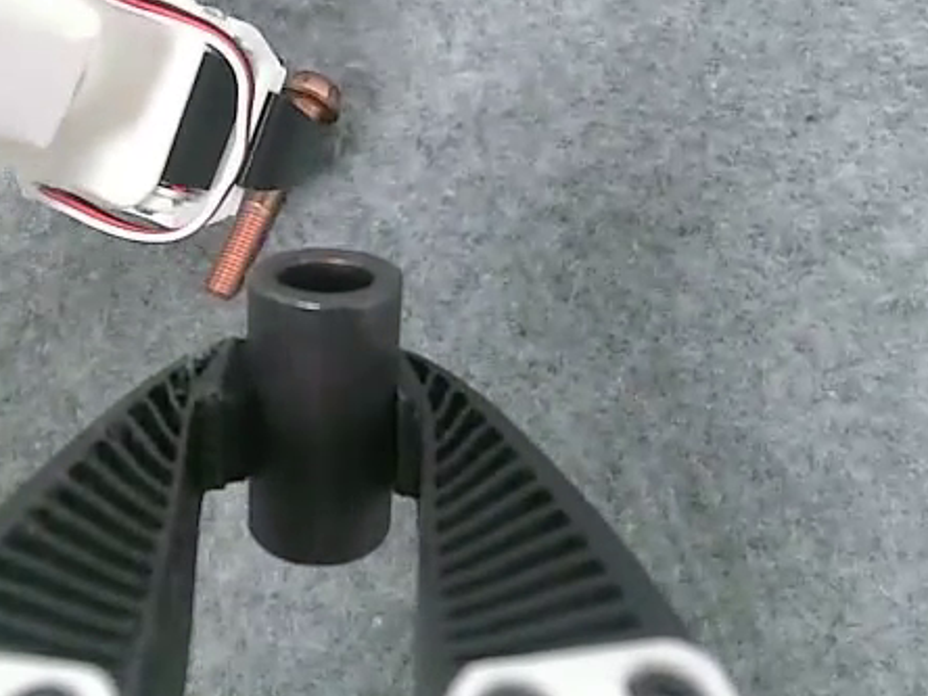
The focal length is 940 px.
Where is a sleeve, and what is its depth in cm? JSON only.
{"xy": [318, 448], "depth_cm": 11.9}
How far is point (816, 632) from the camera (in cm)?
24.0
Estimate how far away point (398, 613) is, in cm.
24.9
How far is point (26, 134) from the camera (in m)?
0.183
